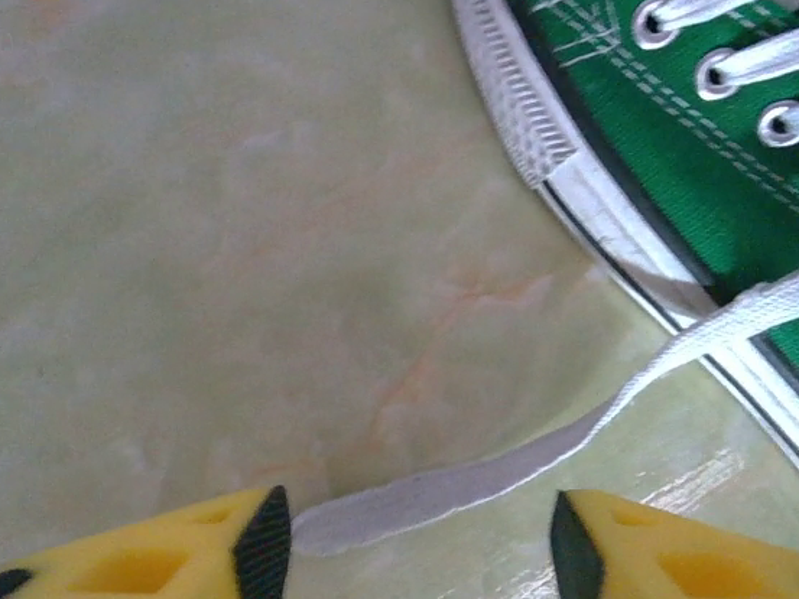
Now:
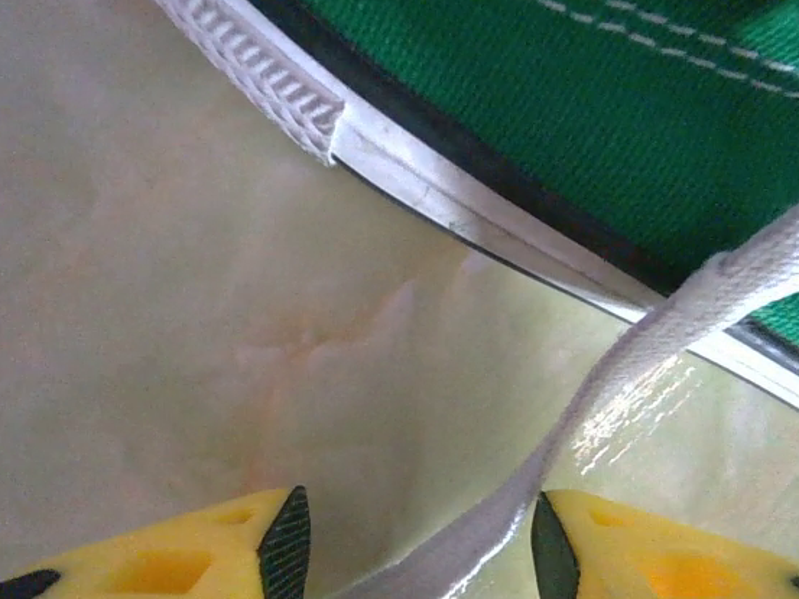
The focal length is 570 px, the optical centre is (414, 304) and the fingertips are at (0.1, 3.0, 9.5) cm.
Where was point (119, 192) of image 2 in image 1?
[400, 163]
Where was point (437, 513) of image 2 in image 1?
[527, 429]
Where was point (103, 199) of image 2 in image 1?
[389, 164]
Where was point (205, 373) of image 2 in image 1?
[411, 287]
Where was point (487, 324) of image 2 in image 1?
[591, 314]
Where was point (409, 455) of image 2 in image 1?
[520, 384]
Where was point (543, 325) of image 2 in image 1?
[625, 325]
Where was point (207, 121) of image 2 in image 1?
[465, 141]
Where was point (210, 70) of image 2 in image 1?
[482, 114]
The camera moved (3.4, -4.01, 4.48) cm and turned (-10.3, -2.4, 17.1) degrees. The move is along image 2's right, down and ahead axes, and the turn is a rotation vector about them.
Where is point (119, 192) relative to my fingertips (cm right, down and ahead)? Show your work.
Same point in image 1: (400, 163)
Lens distortion: small
With the camera's turn undone = (400, 163) rotated by (10.3, 2.4, -17.1) degrees = (364, 57)
Shift in x = 364 - 119 = 245 px
Pixels from centre = 364 - 414 = -50 px
Depth = (focal length × move right - pixels from centre × move ahead) / shift = (570 × 3.4 - (-50) × 4.48) / 245 = (1938 - (-224)) / 245 = 2162 / 245 = 8.8 cm
Right of the camera = (x - centre x) × depth / focal length = (119 - 414) × 8.8 / 570 = -4.6 cm
Down from the camera = (y - centre y) × depth / focal length = (192 - 304) × 8.8 / 570 = -1.7 cm
Offset = (right, down, depth) - fingertips = (-4.6, -1.7, 8.8) - (0.1, 3.0, 9.5) = (-4.7, -4.7, -0.7) cm
Is that point where the fingertips would close? no
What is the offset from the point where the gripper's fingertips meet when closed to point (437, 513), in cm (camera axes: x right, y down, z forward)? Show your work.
Same point in image 1: (527, 429)
Lens distortion: small
With the camera's turn undone = (527, 429) rotated by (10.3, 2.4, -17.1) degrees = (566, 285)
Shift in y = 285 - 513 = -228 px
Pixels from centre = 285 - 304 = -19 px
Depth = (focal length × move down - pixels from centre × move ahead) / shift = (570 × (-4.01) - (-19) × 4.48) / (-228) = (-2285.7 - (-85.12)) / (-228) = -2200.58 / (-228) = 9.7 cm
Right of the camera = (x - centre x) × depth / focal length = (437 - 414) × 9.7 / 570 = 0.4 cm
Down from the camera = (y - centre y) × depth / focal length = (513 - 304) × 9.7 / 570 = 3.6 cm
Offset = (right, down, depth) - fingertips = (0.4, 3.6, 9.7) - (0.1, 3.0, 9.5) = (0.3, 0.6, 0.2) cm
Is that point where the fingertips would close? yes
